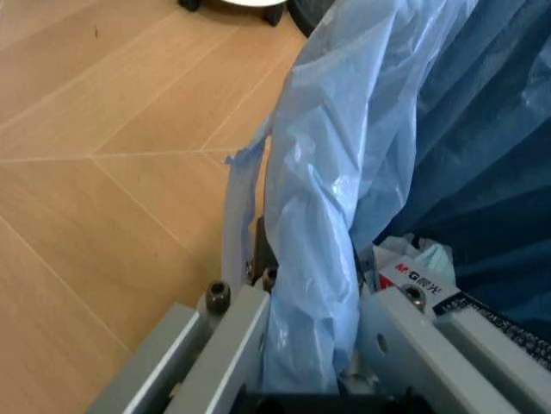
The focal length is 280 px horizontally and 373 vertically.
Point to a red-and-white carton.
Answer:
(412,274)

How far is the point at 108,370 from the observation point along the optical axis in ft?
1.197
